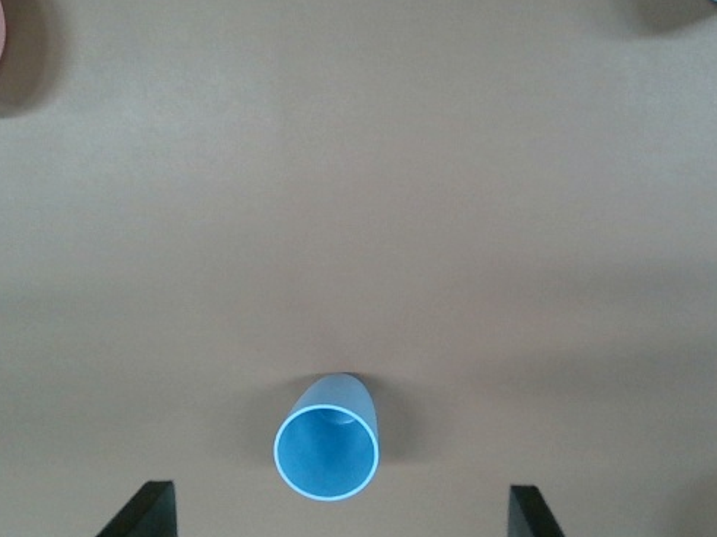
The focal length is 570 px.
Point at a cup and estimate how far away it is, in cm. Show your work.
Location: (327, 451)
Opposite edges: (326, 377), (326, 499)
Apparent span = 499 - 377 = 122 px
True span ~ 10.4 cm
Depth = focal length * true span / apparent span = 570 * 10.4 / 122 = 48.6 cm
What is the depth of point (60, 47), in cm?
46.4
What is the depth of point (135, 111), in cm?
47.4
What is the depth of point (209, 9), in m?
0.456
